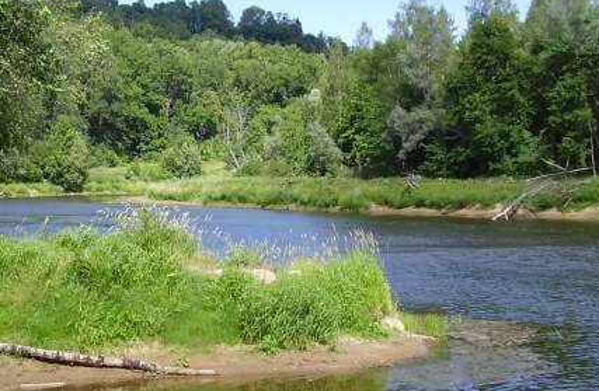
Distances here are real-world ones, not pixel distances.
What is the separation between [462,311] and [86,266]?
11737 mm

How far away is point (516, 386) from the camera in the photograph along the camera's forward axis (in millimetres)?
17351

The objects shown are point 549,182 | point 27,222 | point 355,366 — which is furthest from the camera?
point 549,182

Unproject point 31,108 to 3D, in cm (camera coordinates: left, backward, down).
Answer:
(903, -2852, -293)

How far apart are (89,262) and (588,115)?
57.6 metres

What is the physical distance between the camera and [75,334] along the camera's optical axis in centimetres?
1720

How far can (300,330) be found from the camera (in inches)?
743

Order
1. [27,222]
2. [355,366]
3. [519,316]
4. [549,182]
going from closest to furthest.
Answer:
[355,366]
[519,316]
[27,222]
[549,182]

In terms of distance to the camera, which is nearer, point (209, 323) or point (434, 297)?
point (209, 323)

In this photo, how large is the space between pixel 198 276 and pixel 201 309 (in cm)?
91

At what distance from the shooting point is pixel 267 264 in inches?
883

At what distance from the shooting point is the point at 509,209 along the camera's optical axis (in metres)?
61.3

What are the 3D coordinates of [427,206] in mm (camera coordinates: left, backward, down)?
(-9966, -68455, 865)

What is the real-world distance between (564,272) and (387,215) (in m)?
34.2

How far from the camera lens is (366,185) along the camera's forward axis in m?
75.0

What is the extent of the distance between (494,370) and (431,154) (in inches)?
2444

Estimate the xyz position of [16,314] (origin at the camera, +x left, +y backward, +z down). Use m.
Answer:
(5.73, -17.19, 2.42)

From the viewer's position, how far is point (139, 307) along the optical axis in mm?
17874

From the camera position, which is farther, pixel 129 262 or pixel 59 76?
pixel 59 76

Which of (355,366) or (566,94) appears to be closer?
(355,366)

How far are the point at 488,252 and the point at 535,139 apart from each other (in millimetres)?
35287

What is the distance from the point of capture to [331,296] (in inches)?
784

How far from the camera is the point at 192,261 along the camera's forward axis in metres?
21.0
